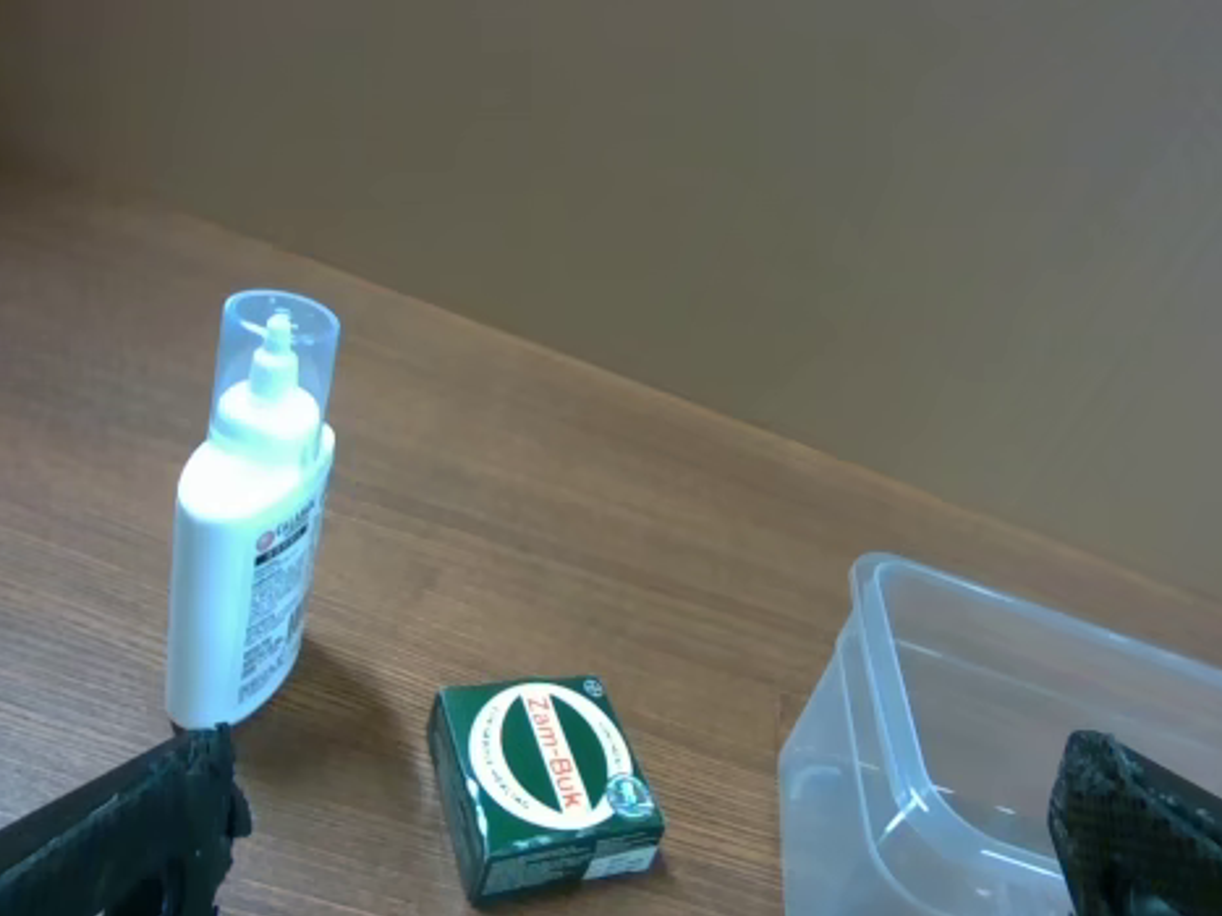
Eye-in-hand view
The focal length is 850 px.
Grasp planning: width of the green Zam-Buk box at (553, 815)? A rough figure will do.
6 cm
The green Zam-Buk box at (553, 815) — depth? A rough figure will do.
26 cm
